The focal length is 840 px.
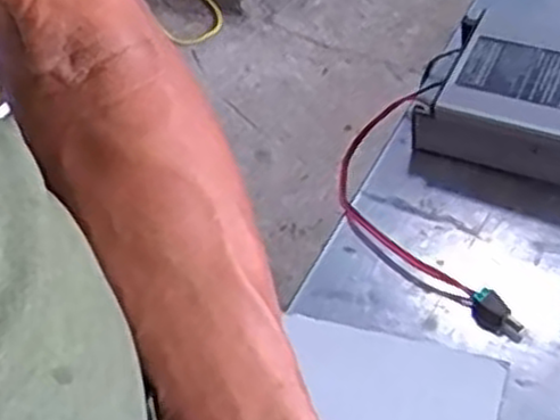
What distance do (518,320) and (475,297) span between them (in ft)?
0.10

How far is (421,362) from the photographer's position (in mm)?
479

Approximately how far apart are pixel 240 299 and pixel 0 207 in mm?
95

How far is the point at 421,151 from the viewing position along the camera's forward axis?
57.5 centimetres

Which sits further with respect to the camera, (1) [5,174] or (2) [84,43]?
(2) [84,43]

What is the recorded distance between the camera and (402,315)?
50.0 centimetres

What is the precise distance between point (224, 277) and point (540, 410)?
0.22 metres

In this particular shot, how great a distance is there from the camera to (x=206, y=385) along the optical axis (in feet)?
1.07

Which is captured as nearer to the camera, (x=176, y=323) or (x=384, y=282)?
(x=176, y=323)

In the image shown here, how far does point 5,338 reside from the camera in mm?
248

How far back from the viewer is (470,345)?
18.85 inches

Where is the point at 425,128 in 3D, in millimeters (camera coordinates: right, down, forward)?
(97, -55, 554)

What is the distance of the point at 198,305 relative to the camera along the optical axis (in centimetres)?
33.1

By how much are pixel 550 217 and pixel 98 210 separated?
0.31 metres

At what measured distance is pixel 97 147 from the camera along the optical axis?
13.49 inches

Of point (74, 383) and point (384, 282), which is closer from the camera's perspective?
point (74, 383)

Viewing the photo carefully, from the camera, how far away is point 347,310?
1.664ft

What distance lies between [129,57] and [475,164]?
0.29 metres

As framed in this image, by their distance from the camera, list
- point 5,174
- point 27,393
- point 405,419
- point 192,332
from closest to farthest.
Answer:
point 27,393, point 5,174, point 192,332, point 405,419

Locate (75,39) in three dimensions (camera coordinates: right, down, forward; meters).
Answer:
(-0.076, -0.065, 0.330)

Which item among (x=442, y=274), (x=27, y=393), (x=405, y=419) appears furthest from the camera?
(x=442, y=274)

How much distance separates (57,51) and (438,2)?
163.4 cm

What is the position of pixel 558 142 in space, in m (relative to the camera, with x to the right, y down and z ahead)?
(0.176, -0.042, 0.512)
